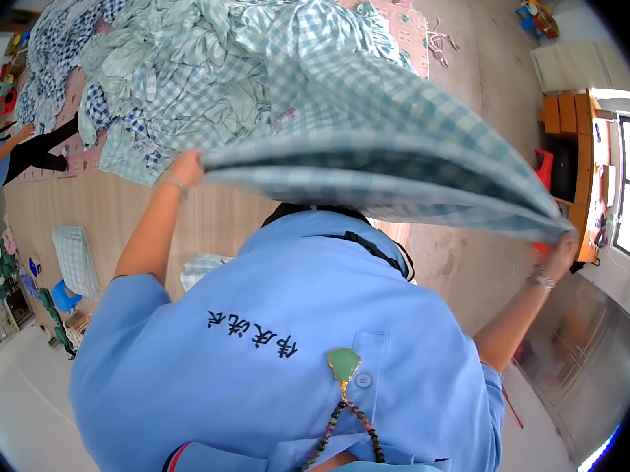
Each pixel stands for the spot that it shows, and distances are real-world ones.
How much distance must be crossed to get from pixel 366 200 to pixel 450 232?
143.3 centimetres

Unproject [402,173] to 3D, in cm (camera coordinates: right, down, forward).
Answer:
(20.4, -14.5, 52.2)

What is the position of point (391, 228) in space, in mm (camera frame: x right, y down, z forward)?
(439, -41, 1346)

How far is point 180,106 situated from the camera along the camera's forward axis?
996 mm

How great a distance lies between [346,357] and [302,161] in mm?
500

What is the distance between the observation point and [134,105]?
3.048 feet

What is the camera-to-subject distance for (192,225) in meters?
1.33

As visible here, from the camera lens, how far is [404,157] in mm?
478

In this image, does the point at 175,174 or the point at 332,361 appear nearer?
the point at 332,361

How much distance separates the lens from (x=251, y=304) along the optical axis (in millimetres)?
167

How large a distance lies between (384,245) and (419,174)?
8.81 inches

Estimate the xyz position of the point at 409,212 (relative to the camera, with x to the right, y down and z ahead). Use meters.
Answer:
(0.282, -0.070, 0.683)

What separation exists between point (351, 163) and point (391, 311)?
0.45 metres

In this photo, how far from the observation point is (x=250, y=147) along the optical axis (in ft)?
1.32

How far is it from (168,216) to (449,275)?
6.446ft

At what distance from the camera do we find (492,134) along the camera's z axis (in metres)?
0.39

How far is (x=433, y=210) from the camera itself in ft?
1.96

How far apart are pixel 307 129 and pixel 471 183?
65.1 centimetres

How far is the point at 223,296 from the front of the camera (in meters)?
0.17
